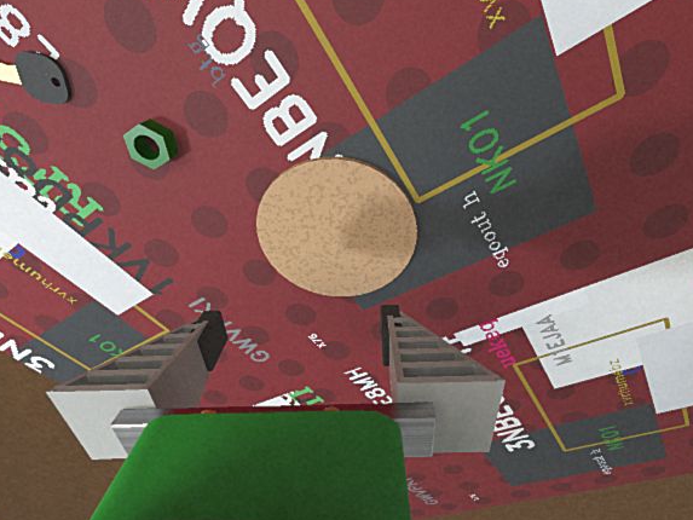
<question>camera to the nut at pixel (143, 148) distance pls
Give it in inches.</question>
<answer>6.9 inches</answer>
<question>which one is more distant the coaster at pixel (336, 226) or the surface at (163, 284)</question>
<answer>the surface at (163, 284)</answer>
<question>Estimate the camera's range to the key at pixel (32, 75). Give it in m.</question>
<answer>0.160 meters</answer>
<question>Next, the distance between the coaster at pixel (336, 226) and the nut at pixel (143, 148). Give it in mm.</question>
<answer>105 millimeters</answer>
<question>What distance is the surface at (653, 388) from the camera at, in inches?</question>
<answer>10.4 inches</answer>
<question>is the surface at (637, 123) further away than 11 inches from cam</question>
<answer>no</answer>
